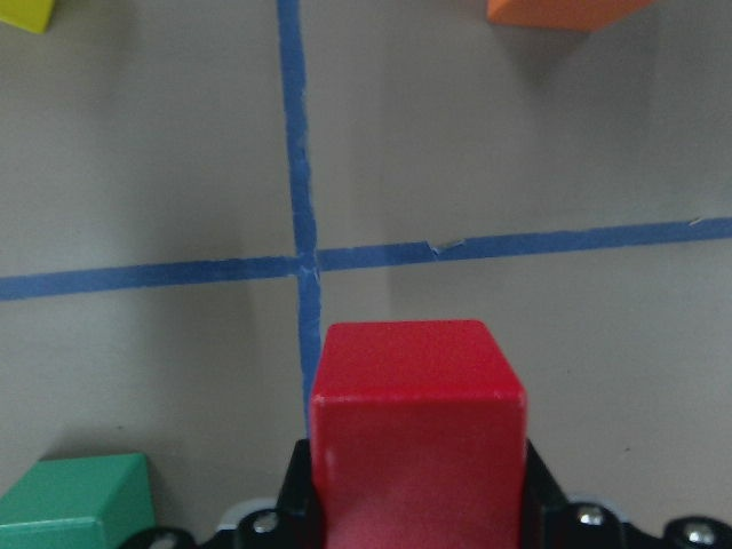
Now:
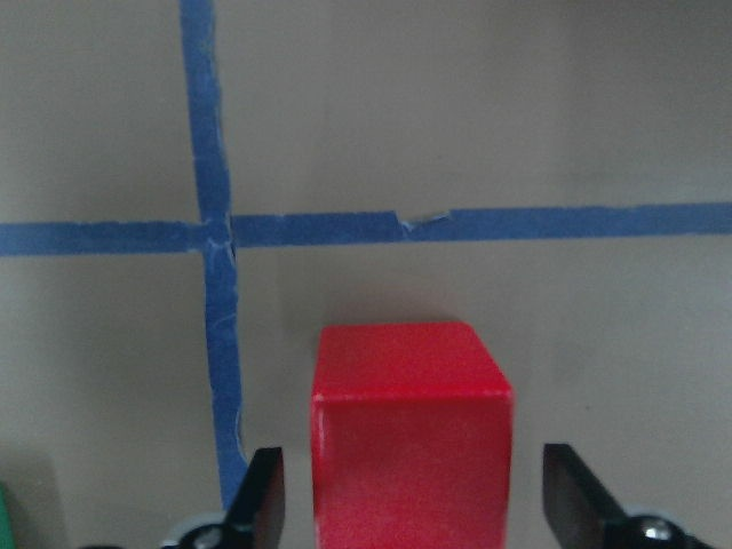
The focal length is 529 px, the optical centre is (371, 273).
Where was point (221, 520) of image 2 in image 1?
on the gripper
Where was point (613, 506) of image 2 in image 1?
on the gripper
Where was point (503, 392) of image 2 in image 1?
moved
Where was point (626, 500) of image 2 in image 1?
on the gripper
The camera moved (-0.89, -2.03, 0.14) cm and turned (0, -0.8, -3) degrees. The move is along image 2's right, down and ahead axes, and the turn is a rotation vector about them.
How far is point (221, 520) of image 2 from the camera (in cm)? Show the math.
Same point in image 1: it moves with the camera, so can't triangulate
Depth by eye ≈ 11.8 cm
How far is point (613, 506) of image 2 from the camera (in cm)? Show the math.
Same point in image 1: it moves with the camera, so can't triangulate
Depth by eye ≈ 12.6 cm
